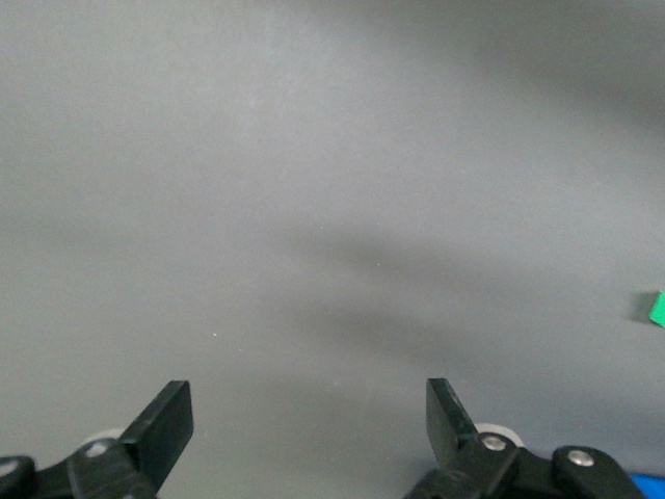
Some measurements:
Prompt: Tell me whether the surface at (406, 454) is closer to the camera than the surface at (344, 110). True or false?
Response: false

Prompt: The surface at (202, 360) to the surface at (406, 454), how far? (Unit: centimetres) A rough figure will do. Write numbers in words.
Response: twenty-nine centimetres

Prompt: If you stretched a string from the surface at (526, 156) straight to the surface at (211, 184), how long would it be? (Unit: centimetres) A rough figure will do. Write numbers in words.
Response: thirty-four centimetres

